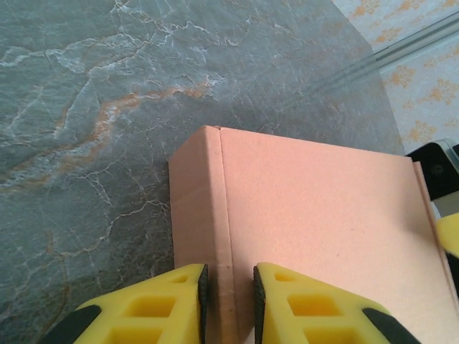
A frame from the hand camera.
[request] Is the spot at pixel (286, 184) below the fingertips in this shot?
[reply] No.
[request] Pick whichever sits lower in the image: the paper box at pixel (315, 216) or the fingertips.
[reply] The fingertips are lower in the image.
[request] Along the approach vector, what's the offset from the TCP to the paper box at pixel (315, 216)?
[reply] Around 29 millimeters to go.
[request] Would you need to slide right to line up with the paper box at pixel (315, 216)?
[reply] yes
